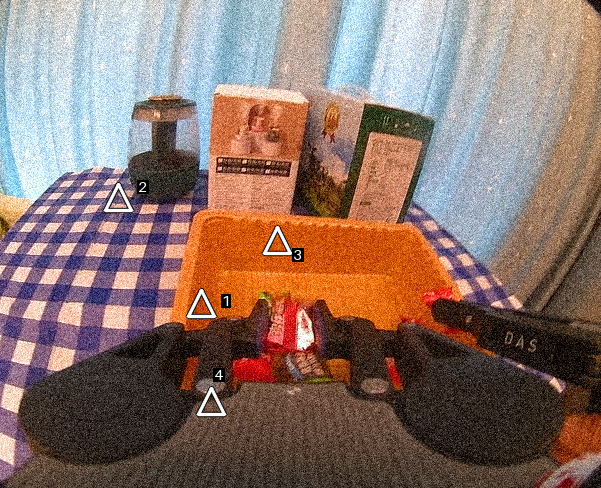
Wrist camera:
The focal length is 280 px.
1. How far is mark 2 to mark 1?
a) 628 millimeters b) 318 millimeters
b
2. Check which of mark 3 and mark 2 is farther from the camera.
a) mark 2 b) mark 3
a
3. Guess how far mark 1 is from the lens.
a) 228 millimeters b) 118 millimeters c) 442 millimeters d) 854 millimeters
a
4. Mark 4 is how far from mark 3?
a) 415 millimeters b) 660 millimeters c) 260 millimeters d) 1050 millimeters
c
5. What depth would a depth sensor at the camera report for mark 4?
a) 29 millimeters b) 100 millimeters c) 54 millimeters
c
